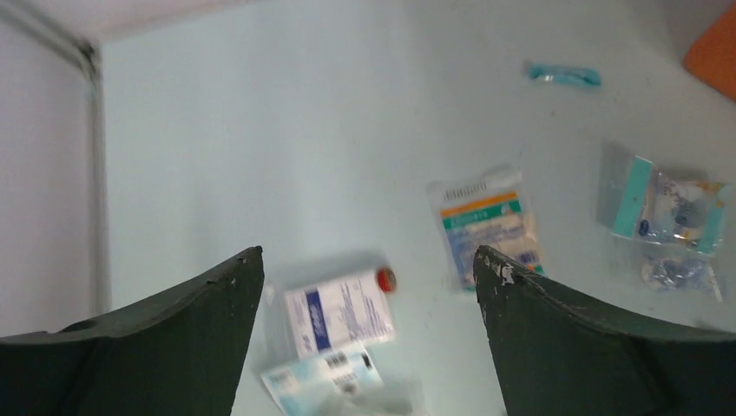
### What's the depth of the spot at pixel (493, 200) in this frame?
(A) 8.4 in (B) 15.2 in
(B) 15.2 in

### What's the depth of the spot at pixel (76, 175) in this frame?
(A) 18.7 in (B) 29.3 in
(A) 18.7 in

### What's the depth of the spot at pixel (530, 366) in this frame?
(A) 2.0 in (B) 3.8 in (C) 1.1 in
(B) 3.8 in

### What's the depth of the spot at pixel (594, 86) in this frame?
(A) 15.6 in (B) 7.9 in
(A) 15.6 in

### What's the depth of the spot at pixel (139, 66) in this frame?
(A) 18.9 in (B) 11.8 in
(A) 18.9 in

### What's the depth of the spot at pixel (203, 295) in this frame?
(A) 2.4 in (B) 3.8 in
(B) 3.8 in

